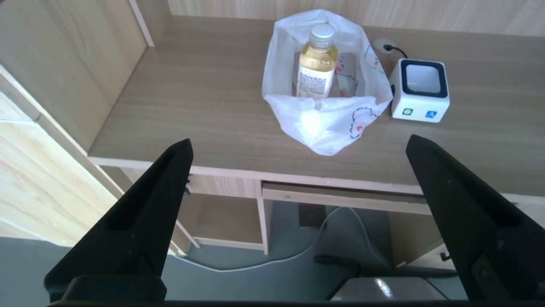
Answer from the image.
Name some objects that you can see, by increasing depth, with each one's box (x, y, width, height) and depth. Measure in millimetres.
1. white plastic bag: [262, 9, 131, 147], 459 mm
2. clear bottle: [296, 24, 42, 75], 459 mm

